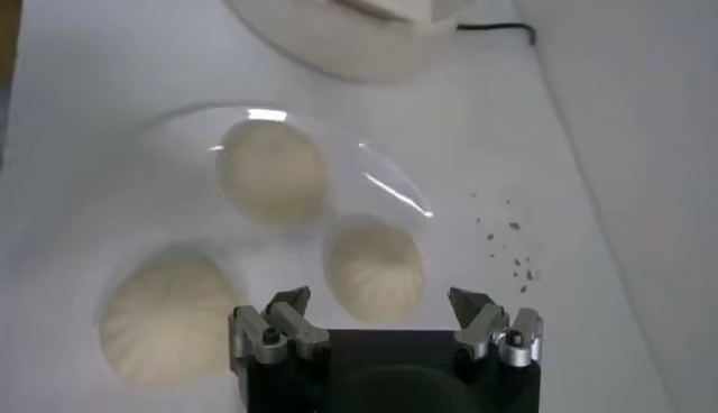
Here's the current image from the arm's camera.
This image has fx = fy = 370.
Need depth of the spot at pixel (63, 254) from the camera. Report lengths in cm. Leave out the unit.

22.8

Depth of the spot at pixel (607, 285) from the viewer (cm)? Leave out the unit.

43.8

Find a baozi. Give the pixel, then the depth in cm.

(376, 267), 30.0 centimeters

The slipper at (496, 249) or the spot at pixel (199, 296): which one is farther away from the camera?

Not in this picture.

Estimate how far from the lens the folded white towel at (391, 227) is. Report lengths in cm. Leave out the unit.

Folded white towel not found.

